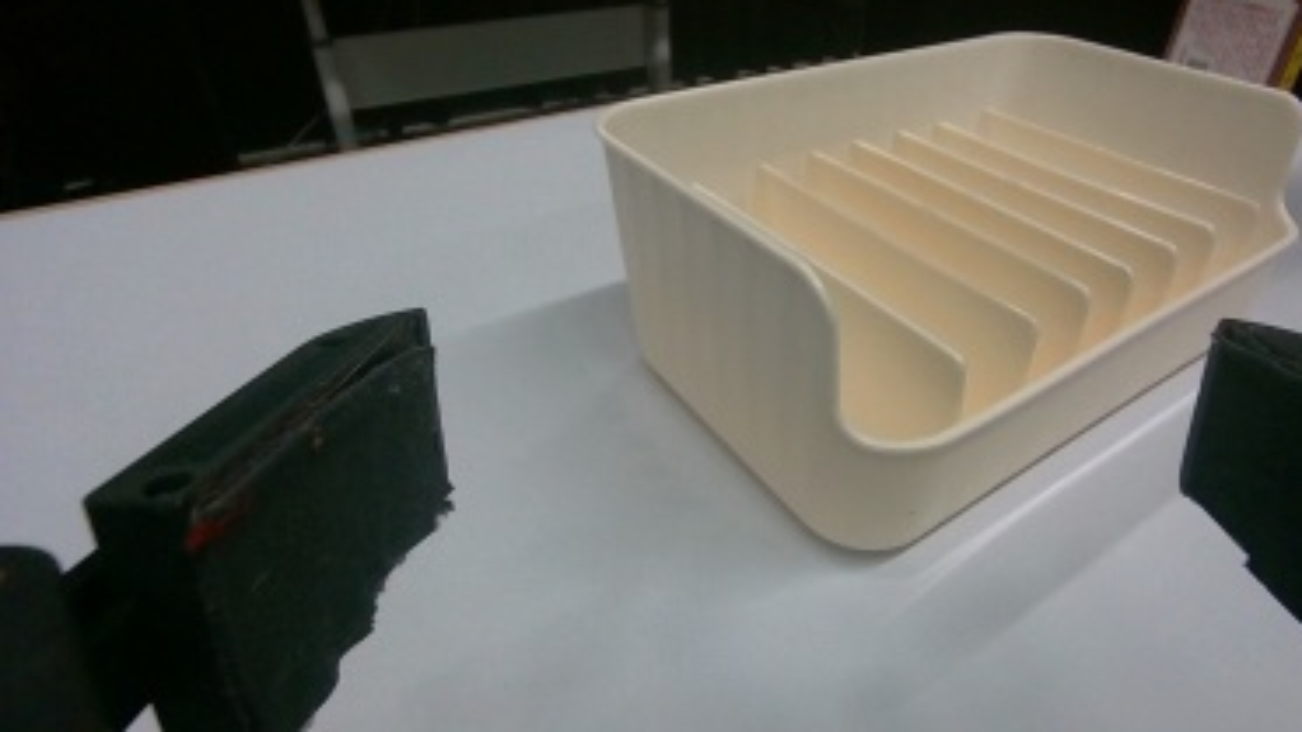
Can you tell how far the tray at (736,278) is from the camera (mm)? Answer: Around 194 mm.
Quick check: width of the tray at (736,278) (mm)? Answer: About 239 mm, judging by the image.
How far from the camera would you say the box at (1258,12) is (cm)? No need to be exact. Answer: Close to 37 cm.
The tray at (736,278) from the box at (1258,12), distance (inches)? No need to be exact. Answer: roughly 13 in
